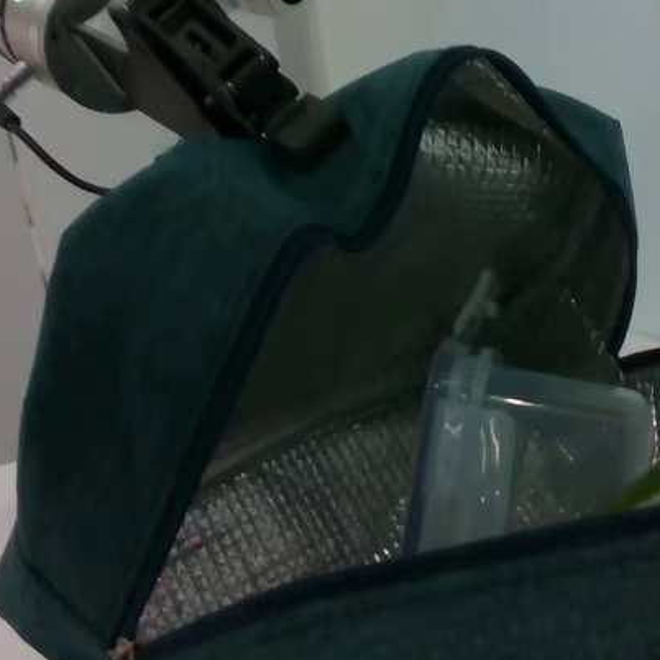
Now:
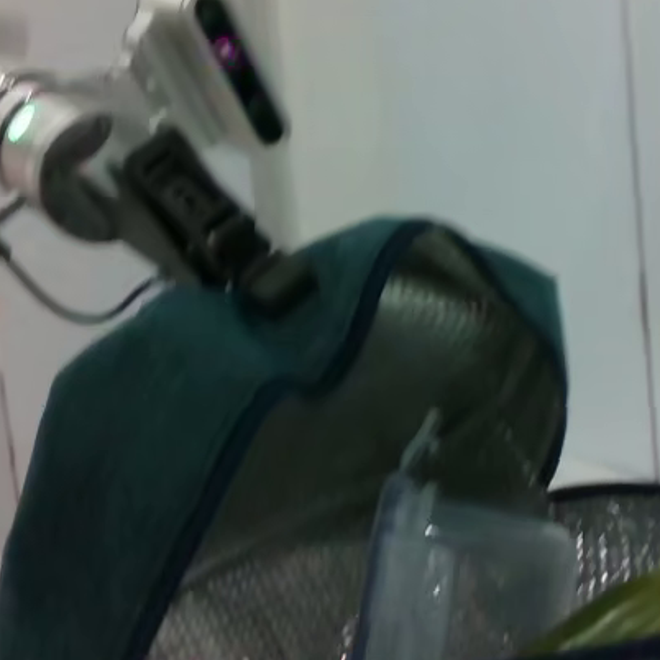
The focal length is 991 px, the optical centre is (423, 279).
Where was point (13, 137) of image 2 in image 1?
[15, 0]
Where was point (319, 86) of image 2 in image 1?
out of view
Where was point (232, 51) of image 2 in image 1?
out of view
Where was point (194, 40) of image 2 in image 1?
out of view
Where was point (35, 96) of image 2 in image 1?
out of view
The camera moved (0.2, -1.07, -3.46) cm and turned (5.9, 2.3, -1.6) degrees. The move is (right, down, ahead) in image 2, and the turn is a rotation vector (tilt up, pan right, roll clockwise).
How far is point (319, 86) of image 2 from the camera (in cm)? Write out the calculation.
Match in image 1: out of view, so can't triangulate
Depth by eye ≈ 106.3 cm
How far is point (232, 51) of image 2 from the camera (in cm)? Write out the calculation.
Match in image 1: out of view, so can't triangulate
Depth by eye ≈ 45.1 cm
